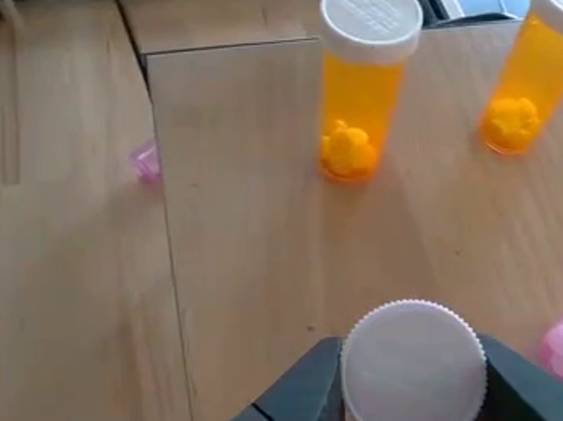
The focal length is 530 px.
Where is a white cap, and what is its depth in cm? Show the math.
Location: (412, 358)
Opposite edges: (342, 376), (484, 376)
Size in the image = 484 − 342 = 142 px
Actual size ≈ 2.5 cm
Distance = focal length × actual size ÷ size in the image = 530 × 2.5 ÷ 142 = 9.3 cm
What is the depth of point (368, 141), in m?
0.168
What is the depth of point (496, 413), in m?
0.086
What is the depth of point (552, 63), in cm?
16.0
